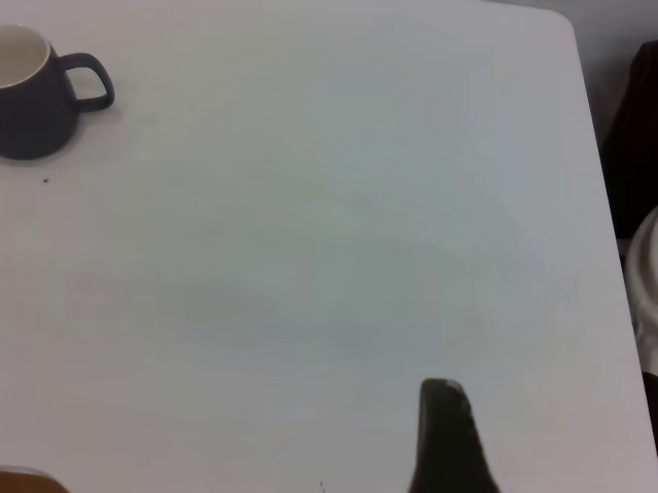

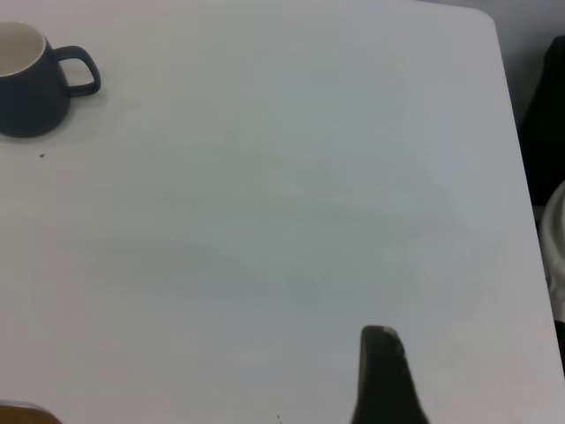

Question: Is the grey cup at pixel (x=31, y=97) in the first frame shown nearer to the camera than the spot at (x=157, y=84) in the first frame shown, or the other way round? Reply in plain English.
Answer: The grey cup at pixel (x=31, y=97) in the first frame shown is closest.

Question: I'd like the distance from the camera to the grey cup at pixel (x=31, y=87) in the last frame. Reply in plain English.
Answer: 0.497m or so.

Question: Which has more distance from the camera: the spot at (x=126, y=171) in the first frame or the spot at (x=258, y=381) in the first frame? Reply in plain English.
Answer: The spot at (x=126, y=171) in the first frame.

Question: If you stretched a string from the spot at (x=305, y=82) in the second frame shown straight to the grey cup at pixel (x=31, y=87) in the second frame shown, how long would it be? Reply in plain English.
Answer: My estimate is 0.294m.

